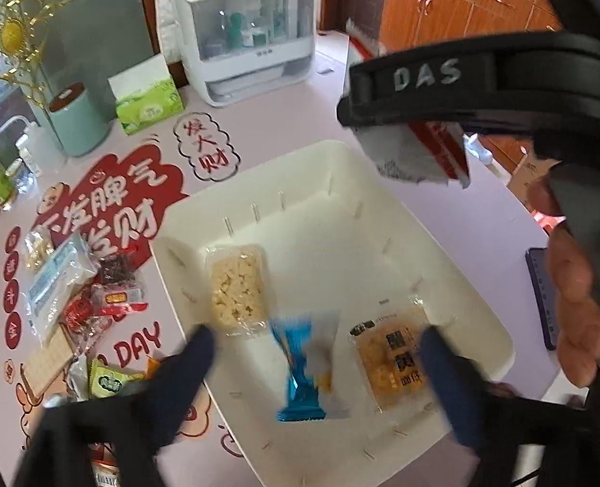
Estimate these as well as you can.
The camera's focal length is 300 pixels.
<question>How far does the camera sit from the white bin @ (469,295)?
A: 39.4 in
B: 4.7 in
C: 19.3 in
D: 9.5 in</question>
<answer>D: 9.5 in</answer>
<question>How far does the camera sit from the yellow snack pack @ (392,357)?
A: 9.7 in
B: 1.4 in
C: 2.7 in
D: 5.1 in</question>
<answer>A: 9.7 in</answer>
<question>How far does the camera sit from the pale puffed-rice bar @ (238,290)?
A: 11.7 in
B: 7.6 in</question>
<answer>A: 11.7 in</answer>
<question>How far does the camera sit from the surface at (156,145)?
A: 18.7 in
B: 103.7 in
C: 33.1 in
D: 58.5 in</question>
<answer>A: 18.7 in</answer>
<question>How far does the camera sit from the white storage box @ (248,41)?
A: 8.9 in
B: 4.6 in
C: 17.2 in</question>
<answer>C: 17.2 in</answer>
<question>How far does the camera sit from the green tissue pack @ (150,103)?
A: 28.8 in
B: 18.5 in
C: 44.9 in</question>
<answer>B: 18.5 in</answer>
